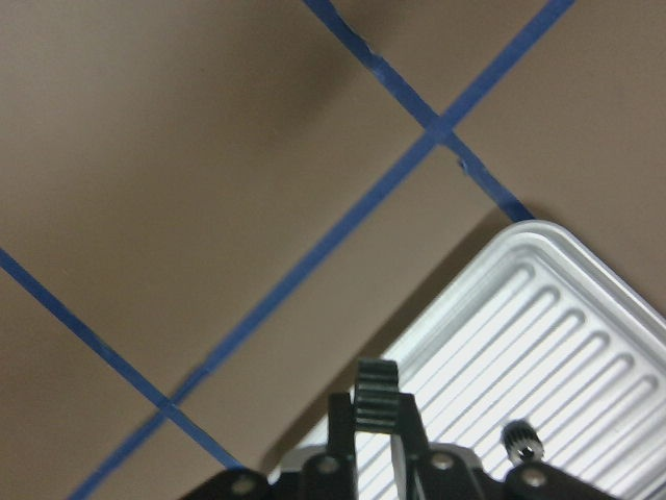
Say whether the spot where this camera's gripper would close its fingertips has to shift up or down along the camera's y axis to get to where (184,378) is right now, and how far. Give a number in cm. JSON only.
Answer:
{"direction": "down", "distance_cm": 2.3}

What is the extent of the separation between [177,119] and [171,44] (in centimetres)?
4.0

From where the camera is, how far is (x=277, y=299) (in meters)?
0.287

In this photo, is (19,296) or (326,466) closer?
(326,466)

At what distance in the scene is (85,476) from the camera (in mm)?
324

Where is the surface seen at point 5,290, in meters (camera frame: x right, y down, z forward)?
(-0.210, 0.027, 0.301)

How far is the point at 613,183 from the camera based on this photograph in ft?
0.844

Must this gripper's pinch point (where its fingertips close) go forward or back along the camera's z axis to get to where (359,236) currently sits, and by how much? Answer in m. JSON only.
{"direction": "forward", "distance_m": 0.115}

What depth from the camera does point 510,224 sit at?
0.874 feet

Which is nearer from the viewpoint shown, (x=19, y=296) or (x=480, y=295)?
(x=480, y=295)

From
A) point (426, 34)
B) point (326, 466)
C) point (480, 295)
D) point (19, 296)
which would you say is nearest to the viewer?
point (326, 466)

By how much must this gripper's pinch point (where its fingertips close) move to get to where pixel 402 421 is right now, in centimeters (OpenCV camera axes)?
(0.8, -0.9, -1.9)

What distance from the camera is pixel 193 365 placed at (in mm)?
301

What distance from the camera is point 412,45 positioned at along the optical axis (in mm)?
251

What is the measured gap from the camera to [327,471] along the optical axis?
111mm

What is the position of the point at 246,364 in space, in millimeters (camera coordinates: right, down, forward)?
(-58, 72, 297)

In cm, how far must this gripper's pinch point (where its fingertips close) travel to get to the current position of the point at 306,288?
13.3

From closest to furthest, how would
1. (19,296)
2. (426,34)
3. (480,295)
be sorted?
(426,34) < (480,295) < (19,296)

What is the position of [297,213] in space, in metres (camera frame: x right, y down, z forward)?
(-0.024, -0.019, 0.275)

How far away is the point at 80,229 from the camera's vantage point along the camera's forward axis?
0.288 metres

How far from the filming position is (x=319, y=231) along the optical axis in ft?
0.906

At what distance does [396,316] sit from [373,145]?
99mm

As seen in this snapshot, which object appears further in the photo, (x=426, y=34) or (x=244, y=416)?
(x=244, y=416)

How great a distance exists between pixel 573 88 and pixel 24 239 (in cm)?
32.7

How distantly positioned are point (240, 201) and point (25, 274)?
14.7 cm

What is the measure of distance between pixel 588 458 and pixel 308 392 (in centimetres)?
17.4

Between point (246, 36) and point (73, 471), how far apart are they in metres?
0.302
